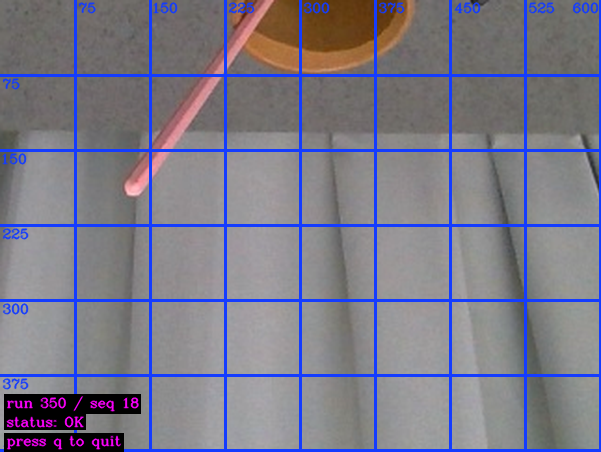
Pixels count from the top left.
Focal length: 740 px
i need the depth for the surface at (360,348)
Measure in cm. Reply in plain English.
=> 57.6 centimeters or so.
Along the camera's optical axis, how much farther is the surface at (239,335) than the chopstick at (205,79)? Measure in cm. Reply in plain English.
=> About 26.4 centimeters.
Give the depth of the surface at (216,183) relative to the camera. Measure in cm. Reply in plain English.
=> It's roughly 62.5 centimeters from the lens.
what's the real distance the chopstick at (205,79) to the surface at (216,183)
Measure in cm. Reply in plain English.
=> That's roughly 32.0 centimeters.
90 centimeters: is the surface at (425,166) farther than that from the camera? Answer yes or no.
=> no
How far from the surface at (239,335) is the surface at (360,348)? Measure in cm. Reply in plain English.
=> My estimate is 9.2 centimeters.
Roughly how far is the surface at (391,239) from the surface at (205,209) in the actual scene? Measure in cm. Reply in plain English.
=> roughly 15.2 centimeters
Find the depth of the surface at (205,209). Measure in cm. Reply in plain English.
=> The camera is 61.1 centimeters from the surface at (205,209).
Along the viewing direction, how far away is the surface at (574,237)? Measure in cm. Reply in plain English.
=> It's roughly 61.5 centimeters from the lens.
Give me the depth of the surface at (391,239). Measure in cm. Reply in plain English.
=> Roughly 60.5 centimeters.
